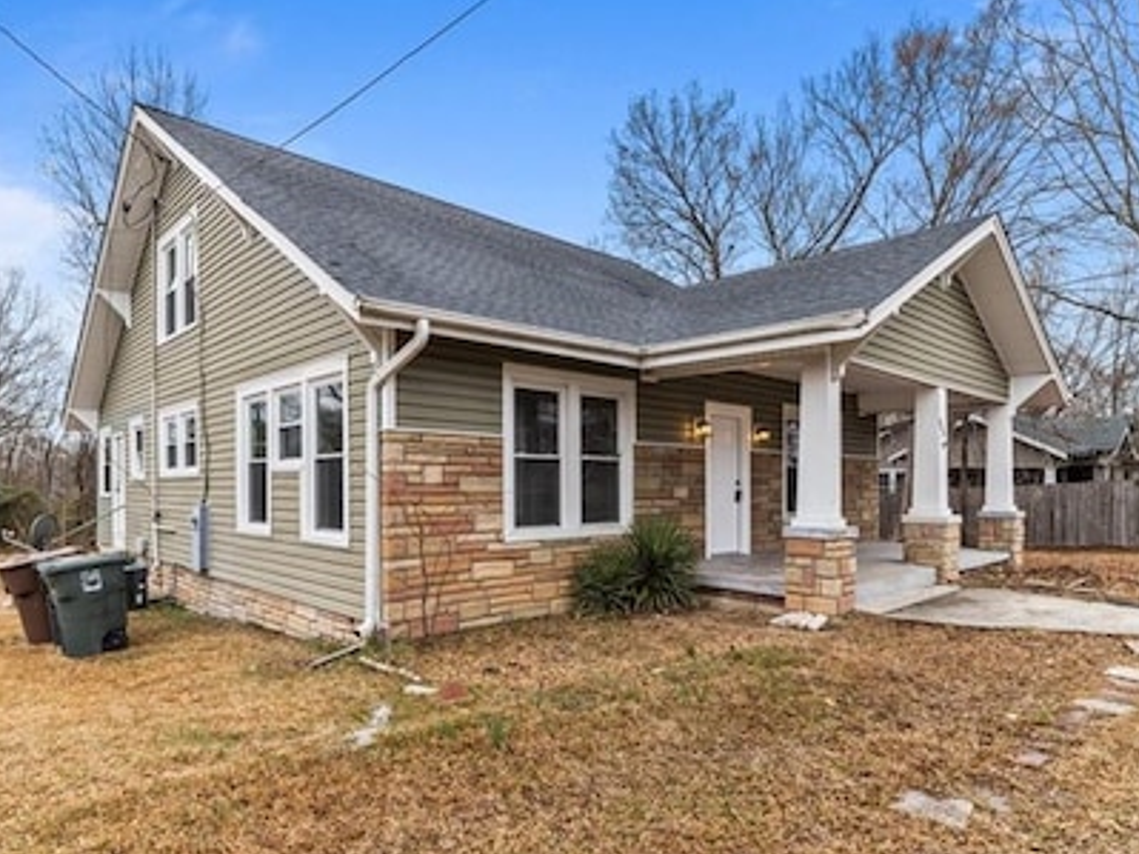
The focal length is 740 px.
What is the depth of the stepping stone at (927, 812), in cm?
319.9
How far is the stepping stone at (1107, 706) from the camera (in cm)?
446.5
